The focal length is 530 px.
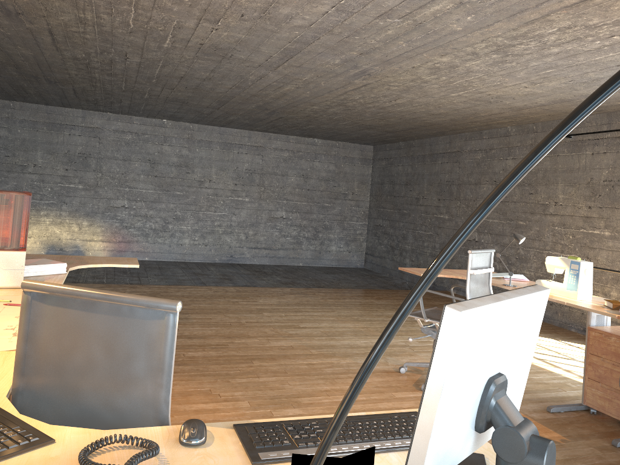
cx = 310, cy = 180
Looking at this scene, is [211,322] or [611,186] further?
[611,186]

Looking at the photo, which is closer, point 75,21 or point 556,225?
point 75,21

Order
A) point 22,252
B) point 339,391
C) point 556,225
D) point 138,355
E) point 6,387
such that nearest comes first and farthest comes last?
point 138,355 → point 6,387 → point 22,252 → point 339,391 → point 556,225

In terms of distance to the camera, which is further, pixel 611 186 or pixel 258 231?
pixel 258 231

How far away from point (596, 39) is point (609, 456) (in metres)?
2.59

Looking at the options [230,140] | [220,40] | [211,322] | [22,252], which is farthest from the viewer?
[230,140]

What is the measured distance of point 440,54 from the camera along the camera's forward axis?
4291mm

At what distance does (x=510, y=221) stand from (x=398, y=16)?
4675 millimetres

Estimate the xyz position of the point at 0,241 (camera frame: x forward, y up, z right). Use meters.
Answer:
(5.37, -0.61, -3.11)

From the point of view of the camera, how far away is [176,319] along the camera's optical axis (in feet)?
4.09

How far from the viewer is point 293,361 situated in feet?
13.7

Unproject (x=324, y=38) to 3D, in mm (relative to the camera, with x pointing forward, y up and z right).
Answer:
(4106, 1092, 114)

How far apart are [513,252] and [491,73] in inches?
131

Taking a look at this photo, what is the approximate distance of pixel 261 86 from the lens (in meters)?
6.10

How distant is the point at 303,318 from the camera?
570 cm

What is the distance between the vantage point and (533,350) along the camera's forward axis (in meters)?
1.19

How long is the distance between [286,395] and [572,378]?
2459 mm

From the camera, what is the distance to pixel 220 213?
10.2 metres

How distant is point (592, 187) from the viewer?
6.11m

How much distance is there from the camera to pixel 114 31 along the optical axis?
14.3 ft

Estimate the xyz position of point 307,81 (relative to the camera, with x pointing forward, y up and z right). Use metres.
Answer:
(5.66, 1.05, -0.03)

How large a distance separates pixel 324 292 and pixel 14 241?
4.79 metres

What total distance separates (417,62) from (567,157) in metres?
3.00
